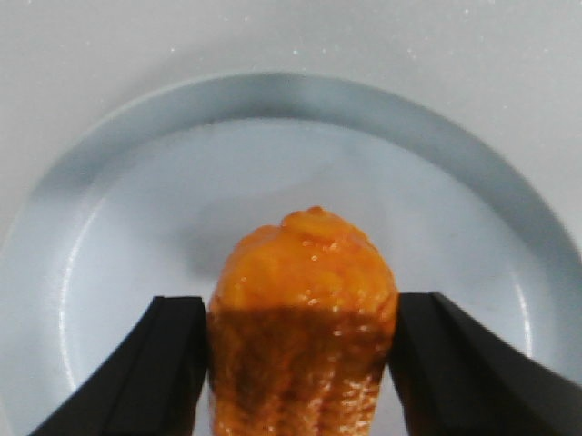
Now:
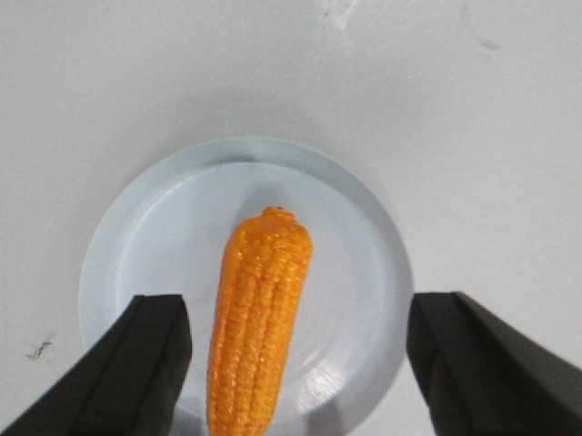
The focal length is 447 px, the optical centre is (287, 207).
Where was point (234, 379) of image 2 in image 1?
out of view
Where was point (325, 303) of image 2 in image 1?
hidden
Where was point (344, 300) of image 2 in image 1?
hidden
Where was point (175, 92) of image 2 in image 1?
out of view
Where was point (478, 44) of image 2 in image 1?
out of view
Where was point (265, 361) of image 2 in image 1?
out of view
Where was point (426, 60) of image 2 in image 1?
out of view
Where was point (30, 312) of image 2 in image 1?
out of view
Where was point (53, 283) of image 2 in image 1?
out of view
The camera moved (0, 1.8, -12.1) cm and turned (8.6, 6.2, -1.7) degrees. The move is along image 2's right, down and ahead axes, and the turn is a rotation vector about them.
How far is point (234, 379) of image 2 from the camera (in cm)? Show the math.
In image 1: out of view, so can't triangulate
Estimated depth ≈ 22.6 cm
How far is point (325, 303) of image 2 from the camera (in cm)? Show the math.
In image 1: hidden, so can't triangulate
Estimated depth ≈ 26.2 cm
